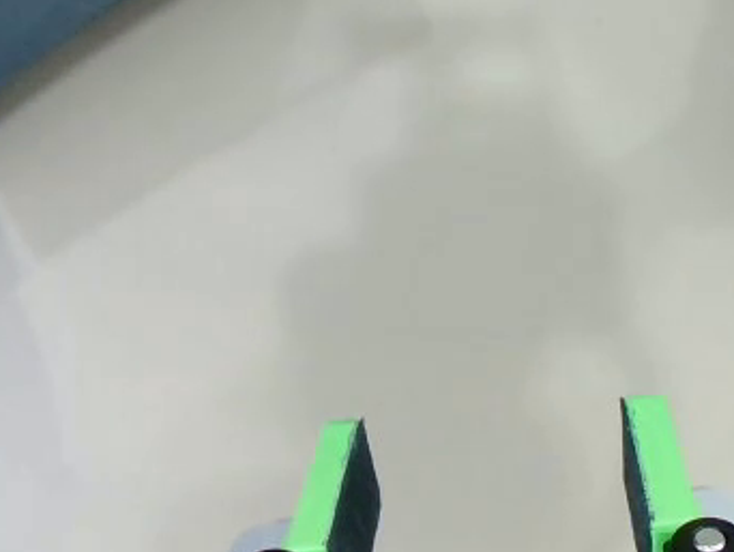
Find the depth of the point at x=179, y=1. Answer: About 33.0 centimeters.
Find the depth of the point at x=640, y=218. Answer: About 33.3 centimeters.
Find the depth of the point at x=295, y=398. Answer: About 36.5 centimeters.
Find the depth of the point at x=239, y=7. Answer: About 32.9 centimeters.
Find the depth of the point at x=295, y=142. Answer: About 33.9 centimeters.
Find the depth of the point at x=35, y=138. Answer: About 34.9 centimeters.
